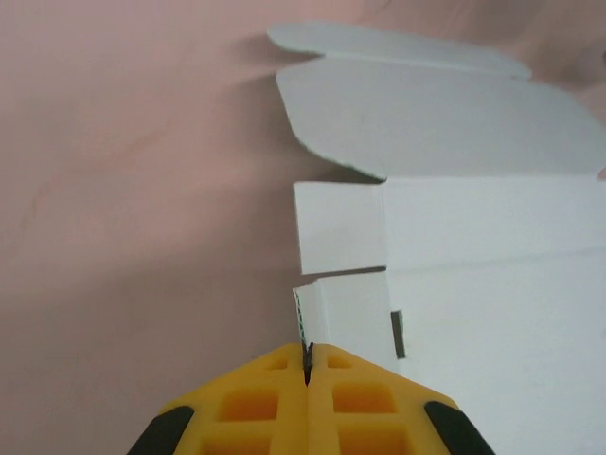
Of the pair the box at pixel x=492, y=284 and pixel x=303, y=294, the one farther out is the box at pixel x=492, y=284.
Along the camera's viewing axis, pixel x=304, y=134 is 6.6 inches out.
The real-world distance between the box at pixel x=492, y=284 and pixel x=303, y=294 is approximately 4.0 inches.
Going straight from pixel x=304, y=134 to pixel x=240, y=145 covers 2.5 inches.
